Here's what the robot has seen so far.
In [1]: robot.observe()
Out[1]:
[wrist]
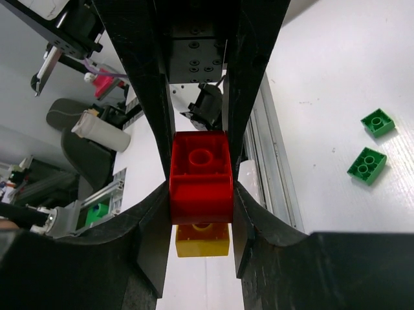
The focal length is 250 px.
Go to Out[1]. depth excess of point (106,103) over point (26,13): 2350 millimeters
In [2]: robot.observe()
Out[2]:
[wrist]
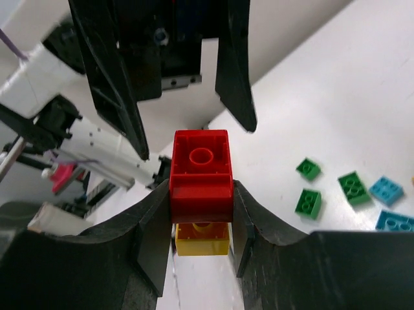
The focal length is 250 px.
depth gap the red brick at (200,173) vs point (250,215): 41 millimeters
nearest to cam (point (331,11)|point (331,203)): Point (331,203)
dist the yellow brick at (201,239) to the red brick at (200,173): 43 millimeters
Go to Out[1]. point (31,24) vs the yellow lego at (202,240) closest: The yellow lego at (202,240)
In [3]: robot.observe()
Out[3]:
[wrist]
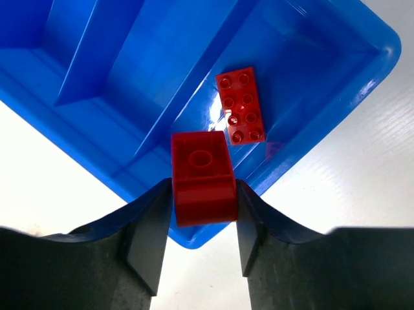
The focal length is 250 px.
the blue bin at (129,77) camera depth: 254 millimeters
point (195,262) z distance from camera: 326 millimeters
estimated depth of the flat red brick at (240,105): 213 millimeters
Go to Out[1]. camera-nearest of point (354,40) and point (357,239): Point (357,239)
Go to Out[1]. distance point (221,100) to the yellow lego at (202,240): 406 millimeters
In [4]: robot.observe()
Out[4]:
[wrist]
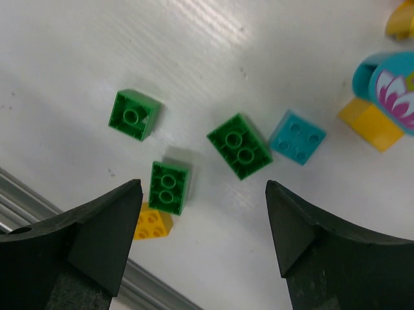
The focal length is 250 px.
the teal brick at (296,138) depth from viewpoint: 193 millimeters
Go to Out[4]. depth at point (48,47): 217 millimeters
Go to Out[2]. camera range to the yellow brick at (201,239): 149 millimeters
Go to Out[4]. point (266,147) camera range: 218 millimeters
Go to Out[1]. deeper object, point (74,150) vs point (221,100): Point (74,150)
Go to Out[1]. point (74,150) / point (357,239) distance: 2238 millimeters
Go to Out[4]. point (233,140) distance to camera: 202 millimeters
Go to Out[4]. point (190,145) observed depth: 230 millimeters
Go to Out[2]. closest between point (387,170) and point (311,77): Point (387,170)
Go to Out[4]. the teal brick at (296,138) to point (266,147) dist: 31 millimeters
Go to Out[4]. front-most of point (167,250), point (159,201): Point (159,201)
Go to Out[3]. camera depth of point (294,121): 190 millimeters
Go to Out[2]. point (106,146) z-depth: 509 millimeters
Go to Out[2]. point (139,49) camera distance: 205 millimeters
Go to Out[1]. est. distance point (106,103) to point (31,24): 2521 millimeters
